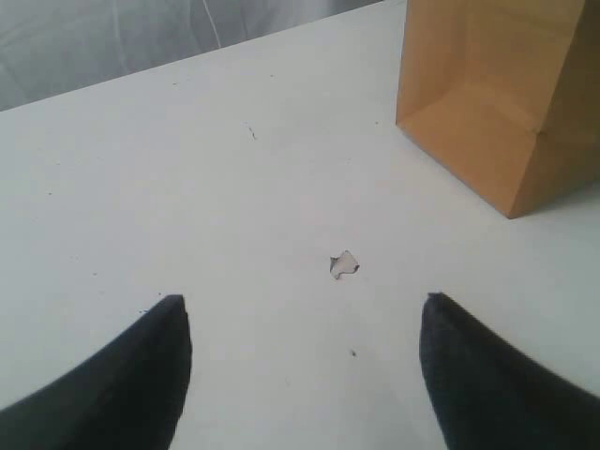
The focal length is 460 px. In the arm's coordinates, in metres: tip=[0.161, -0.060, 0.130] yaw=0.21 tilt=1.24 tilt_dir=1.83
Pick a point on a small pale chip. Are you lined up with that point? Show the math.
Small pale chip: at (344, 265)
Spot straight below the gripper: below the image
Offset right in the image ≈ 0.012 m
Offset up in the image ≈ 0.151 m
Image right, in the arm's axes = (cos(yaw), sin(yaw)) = (cos(0.21), sin(0.21)) = (0.978, 0.208)
Image up, in the arm's axes = (-sin(yaw), cos(yaw)) = (-0.208, 0.978)
Move = offset right × image right + offset up × image up = 0.012 × (0.978, 0.208) + 0.151 × (-0.208, 0.978) = (-0.020, 0.150) m
Target = tip + move = (0.161, -0.060) + (-0.020, 0.150) = (0.141, 0.090) m
Distance to move = √((-0.020)² + 0.150²) = 0.151 m
Lined up (within 0.02 m)? 0.151 ≥ 0.02, so no
